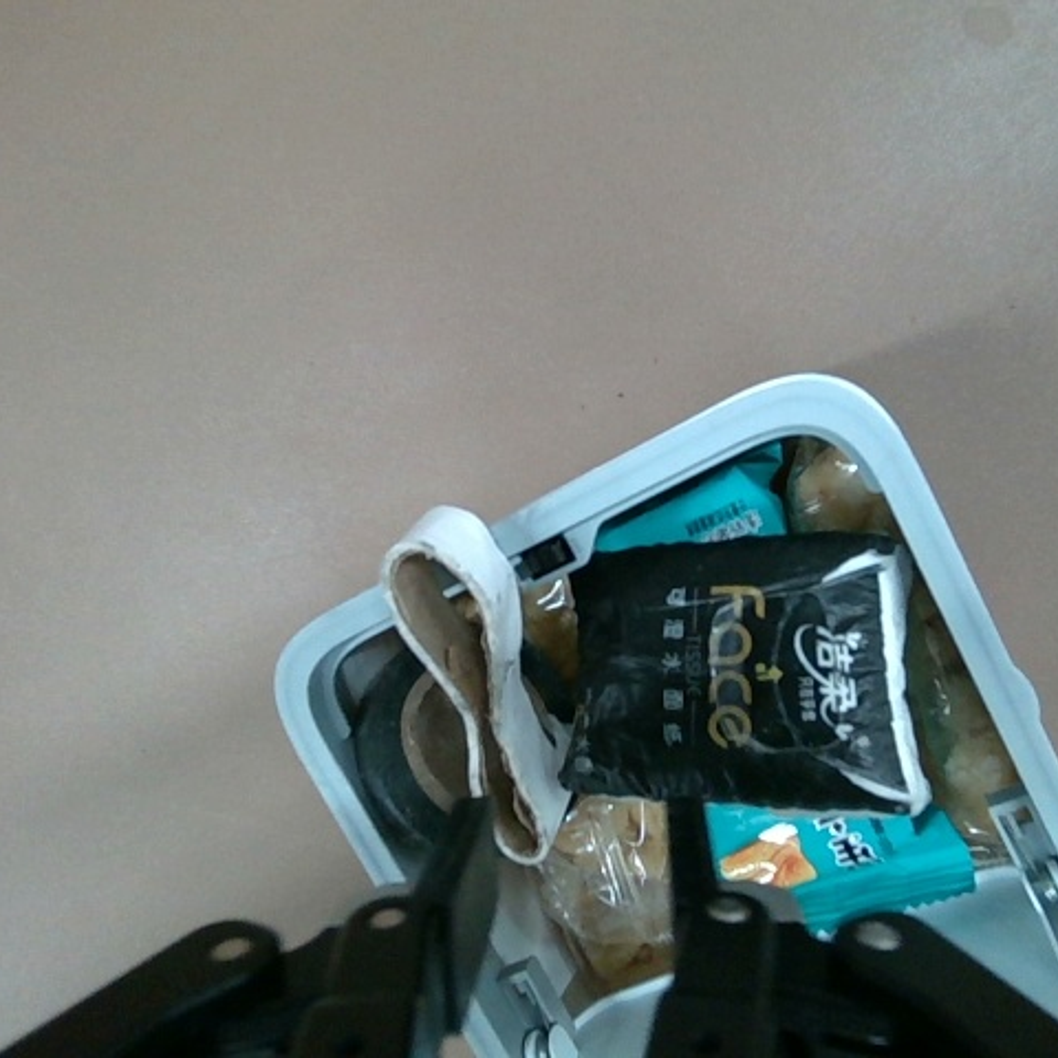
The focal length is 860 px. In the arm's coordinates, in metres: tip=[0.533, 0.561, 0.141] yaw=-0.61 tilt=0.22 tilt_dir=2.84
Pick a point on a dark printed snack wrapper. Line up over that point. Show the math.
Dark printed snack wrapper: pixel (743, 677)
Where the gripper would land: (594, 807)
Offset right in the image ≈ 0.031 m
Offset up in the image ≈ 0.031 m
Image right, in the arm's axes = (cos(yaw), sin(yaw)) = (cos(-0.61), sin(-0.61)) = (0.820, -0.573)
Image up, in the arm's axes = (-sin(yaw), cos(yaw)) = (0.573, 0.820)
Move = offset right × image right + offset up × image up = 0.031 × (0.820, -0.573) + 0.031 × (0.573, 0.820) = (0.043, 0.008) m
New position = tip + move = (0.533, 0.561) + (0.043, 0.008) = (0.576, 0.569) m
Distance to move = √(0.043² + 0.008²) = 0.044 m
Lined up before moving (within 0.02 m)? 0.044 ≥ 0.02, so no
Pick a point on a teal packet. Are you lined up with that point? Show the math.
Teal packet: pixel (845, 869)
Where the gripper would land: (594, 807)
Offset right in the image ≈ 0.051 m
Offset up in the image ≈ -0.019 m
Image right, in the arm's axes = (cos(yaw), sin(yaw)) = (cos(-0.61), sin(-0.61)) = (0.820, -0.573)
Image up, in the arm's axes = (-sin(yaw), cos(yaw)) = (0.573, 0.820)
Move = offset right × image right + offset up × image up = 0.051 × (0.820, -0.573) + (-0.019) × (0.573, 0.820) = (0.031, -0.045) m
New position = tip + move = (0.533, 0.561) + (0.031, -0.045) = (0.564, 0.516) m
Distance to move = √(0.031² + (-0.045)²) = 0.055 m
Lined up (within 0.02 m)? 0.055 ≥ 0.02, so no
